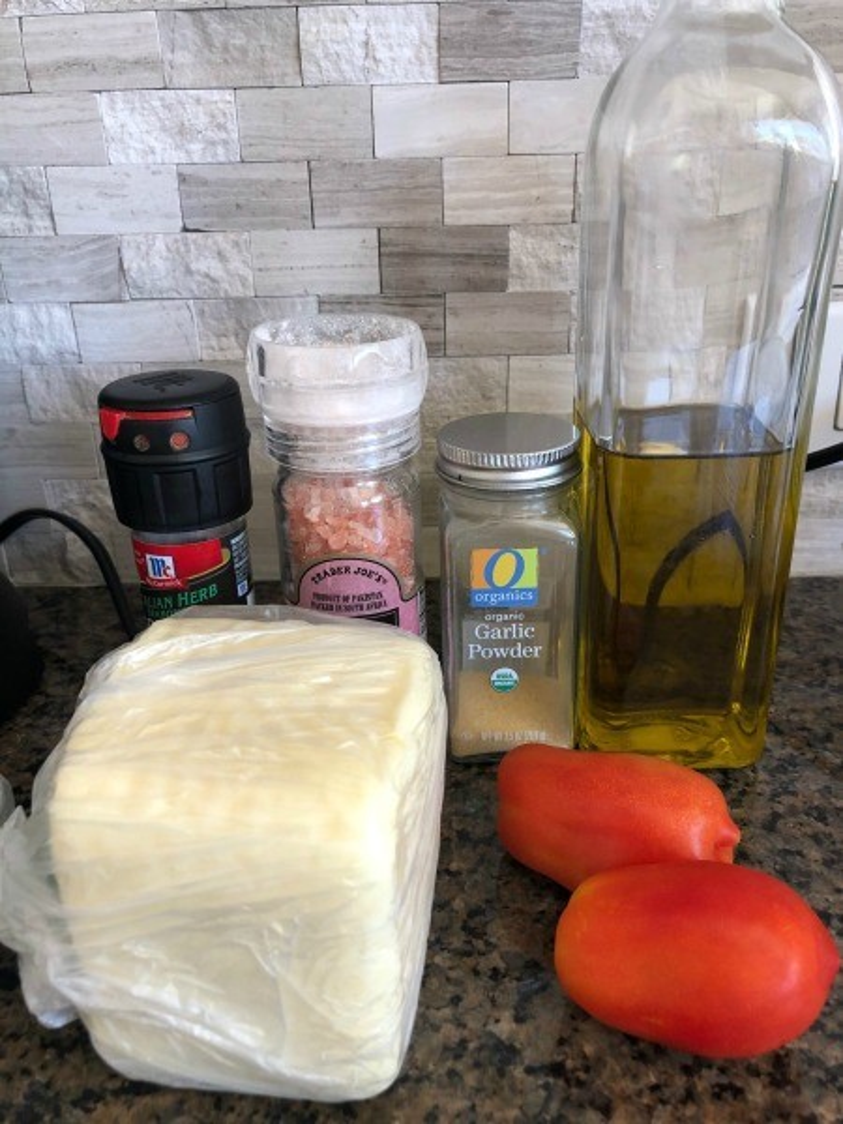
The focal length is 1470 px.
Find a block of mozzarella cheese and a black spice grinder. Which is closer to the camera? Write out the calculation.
Block of mozzarella cheese: pixel (251, 851), depth ≈ 36.2 cm
Black spice grinder: pixel (180, 484), depth ≈ 47.9 cm
Compare the depths: 36.2 < 47.9
Closer to the camera: block of mozzarella cheese
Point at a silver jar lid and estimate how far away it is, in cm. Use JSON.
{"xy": [508, 450], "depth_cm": 46.3}
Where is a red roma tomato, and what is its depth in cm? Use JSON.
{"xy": [607, 812], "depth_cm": 42.7}
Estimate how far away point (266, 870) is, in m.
0.362
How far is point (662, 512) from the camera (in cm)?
46.9
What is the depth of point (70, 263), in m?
0.553
